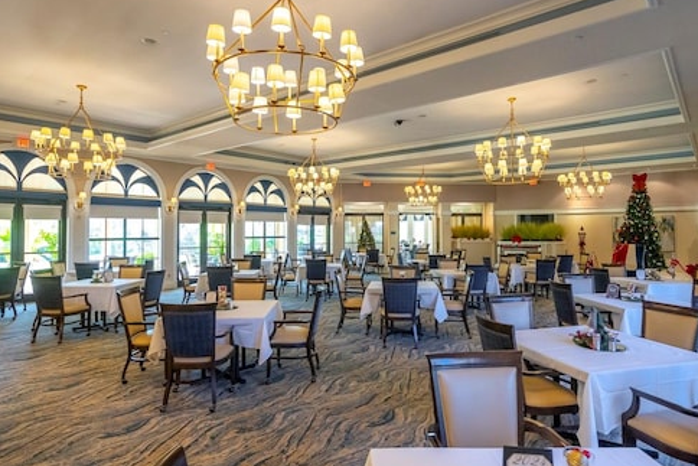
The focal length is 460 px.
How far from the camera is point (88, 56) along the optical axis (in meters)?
5.83

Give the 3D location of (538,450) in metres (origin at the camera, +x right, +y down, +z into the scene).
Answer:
(0.60, 0.68, 1.45)

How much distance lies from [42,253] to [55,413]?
290 inches

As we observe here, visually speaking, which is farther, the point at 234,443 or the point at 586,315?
the point at 586,315

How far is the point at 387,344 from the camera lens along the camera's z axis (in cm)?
655

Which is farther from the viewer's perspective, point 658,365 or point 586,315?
point 586,315

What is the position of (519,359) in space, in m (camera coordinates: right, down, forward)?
(0.88, 0.65, 2.36)

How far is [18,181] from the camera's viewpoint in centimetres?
968

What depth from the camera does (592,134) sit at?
8868mm

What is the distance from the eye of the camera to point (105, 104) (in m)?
8.01

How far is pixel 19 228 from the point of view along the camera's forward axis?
9725 millimetres

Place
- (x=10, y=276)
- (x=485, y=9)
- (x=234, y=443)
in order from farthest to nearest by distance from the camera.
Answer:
(x=10, y=276), (x=485, y=9), (x=234, y=443)

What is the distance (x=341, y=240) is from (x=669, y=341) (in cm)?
1338

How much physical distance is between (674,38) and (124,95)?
7.53 meters

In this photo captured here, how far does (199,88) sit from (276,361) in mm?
4328

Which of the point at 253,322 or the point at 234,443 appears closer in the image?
the point at 234,443

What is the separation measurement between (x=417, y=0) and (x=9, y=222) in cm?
965

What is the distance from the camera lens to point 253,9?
175 inches

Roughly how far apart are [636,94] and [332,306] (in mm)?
6727

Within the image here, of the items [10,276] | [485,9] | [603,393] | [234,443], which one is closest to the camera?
[603,393]

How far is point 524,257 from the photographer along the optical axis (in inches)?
496

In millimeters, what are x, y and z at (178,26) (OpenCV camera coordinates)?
(-1853, -2241, 4907)

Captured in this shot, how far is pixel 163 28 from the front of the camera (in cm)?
494
